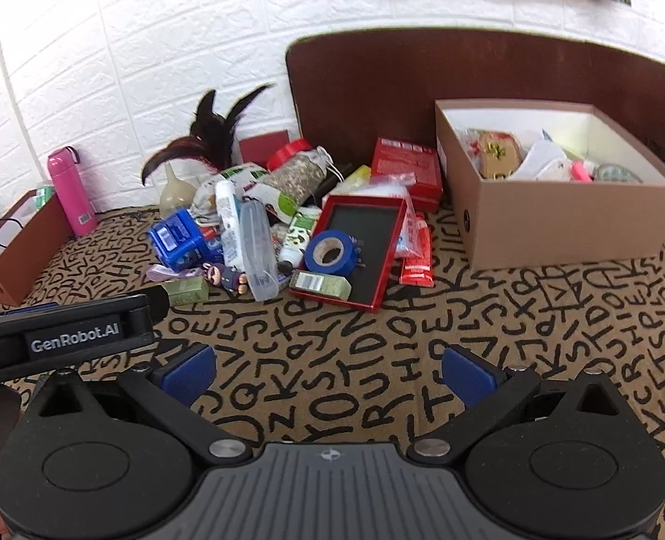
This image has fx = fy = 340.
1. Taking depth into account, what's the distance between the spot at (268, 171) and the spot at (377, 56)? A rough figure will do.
0.25 m or so.
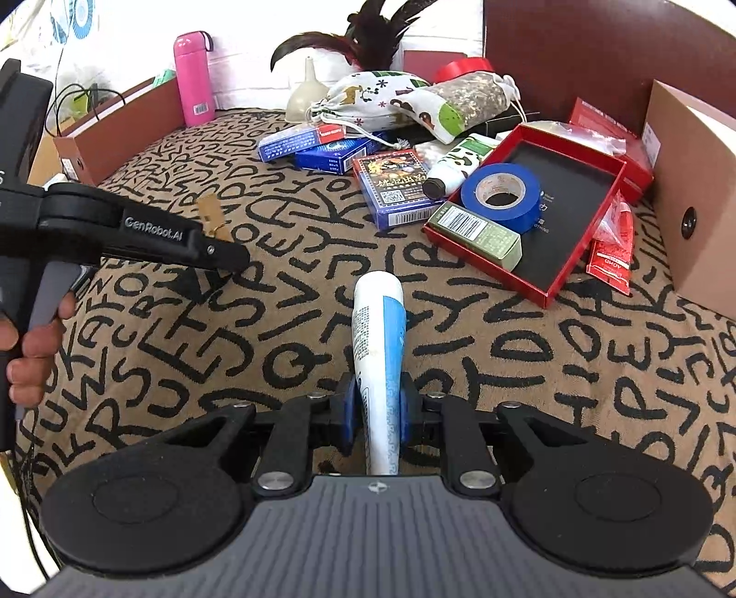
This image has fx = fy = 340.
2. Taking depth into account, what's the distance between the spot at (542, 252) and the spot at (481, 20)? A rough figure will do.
0.35 m or so.
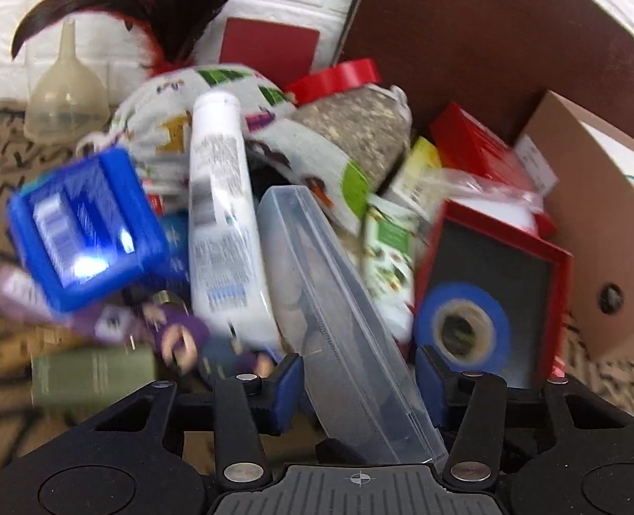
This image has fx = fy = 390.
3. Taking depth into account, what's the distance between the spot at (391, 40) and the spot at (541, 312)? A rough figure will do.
0.27 m or so.
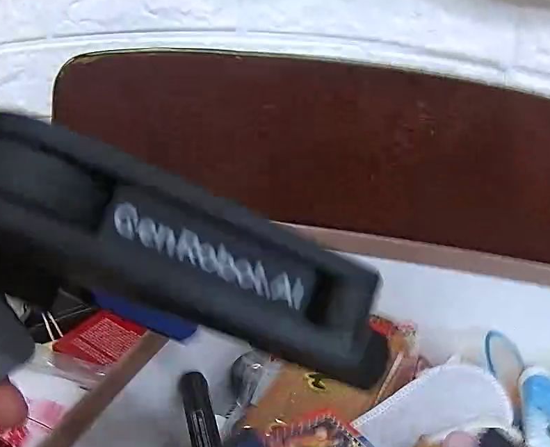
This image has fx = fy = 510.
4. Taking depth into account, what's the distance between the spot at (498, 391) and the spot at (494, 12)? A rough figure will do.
0.26 m or so.
